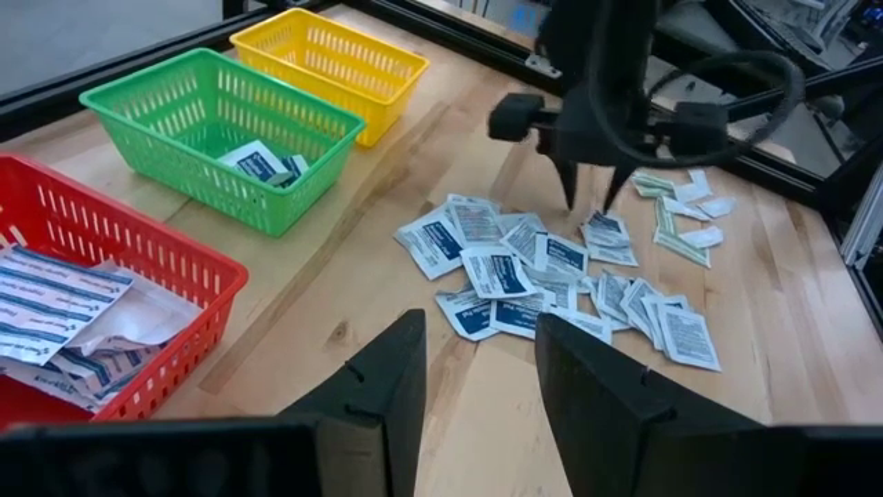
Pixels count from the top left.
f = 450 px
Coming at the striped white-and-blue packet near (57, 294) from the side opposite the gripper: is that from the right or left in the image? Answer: Left.
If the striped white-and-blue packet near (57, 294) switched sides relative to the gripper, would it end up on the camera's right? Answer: Yes.
